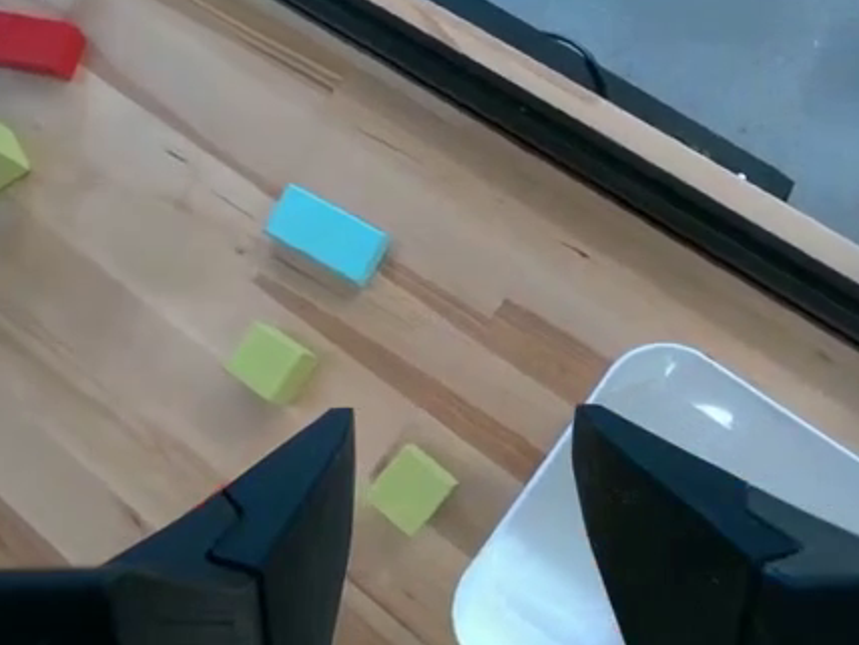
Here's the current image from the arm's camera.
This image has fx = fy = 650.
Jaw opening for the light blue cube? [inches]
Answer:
1.2
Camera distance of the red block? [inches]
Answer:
15.5
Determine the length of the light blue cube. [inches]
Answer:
2.6
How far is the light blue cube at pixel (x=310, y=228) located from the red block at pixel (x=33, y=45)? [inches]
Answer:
8.6
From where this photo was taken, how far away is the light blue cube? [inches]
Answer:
13.6
